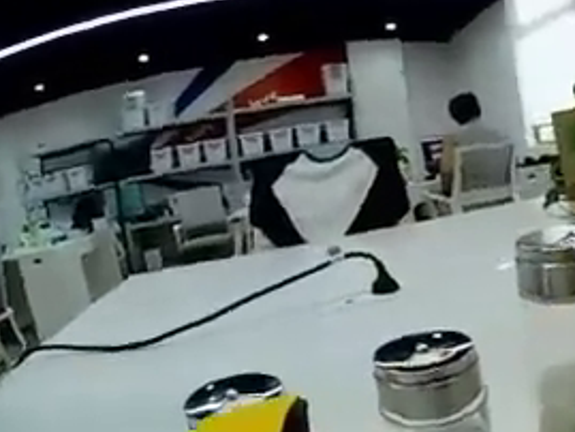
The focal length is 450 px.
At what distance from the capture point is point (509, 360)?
0.304 metres

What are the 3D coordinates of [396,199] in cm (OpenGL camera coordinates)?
(29.8, 4.4, -120.4)

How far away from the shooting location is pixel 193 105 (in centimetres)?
548.9

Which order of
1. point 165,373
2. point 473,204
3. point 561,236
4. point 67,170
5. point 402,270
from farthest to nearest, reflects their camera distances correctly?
point 67,170 → point 473,204 → point 402,270 → point 165,373 → point 561,236

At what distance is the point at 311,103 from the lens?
520.7 centimetres

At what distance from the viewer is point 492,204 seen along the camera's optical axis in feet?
8.328

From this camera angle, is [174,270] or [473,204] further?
[473,204]

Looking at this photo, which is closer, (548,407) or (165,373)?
(548,407)

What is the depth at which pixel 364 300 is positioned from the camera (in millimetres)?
560

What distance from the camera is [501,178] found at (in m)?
2.491

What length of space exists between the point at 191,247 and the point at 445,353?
435.7 centimetres

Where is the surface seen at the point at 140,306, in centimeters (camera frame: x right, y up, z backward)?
(-27.6, -15.8, -77.5)

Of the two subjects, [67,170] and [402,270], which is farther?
[67,170]

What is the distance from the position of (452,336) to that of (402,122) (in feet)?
17.280

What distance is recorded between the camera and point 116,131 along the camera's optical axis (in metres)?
5.384

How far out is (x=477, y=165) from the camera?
8.109 ft

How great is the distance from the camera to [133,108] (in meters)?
5.152

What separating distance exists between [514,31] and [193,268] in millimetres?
4056

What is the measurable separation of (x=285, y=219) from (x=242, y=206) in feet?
13.075

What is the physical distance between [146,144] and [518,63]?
11.703 ft

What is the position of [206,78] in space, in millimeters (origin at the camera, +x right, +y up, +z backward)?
(-1117, 1689, -5504)

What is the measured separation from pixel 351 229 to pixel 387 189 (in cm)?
15.2

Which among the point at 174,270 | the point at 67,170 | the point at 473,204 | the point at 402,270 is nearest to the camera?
the point at 402,270
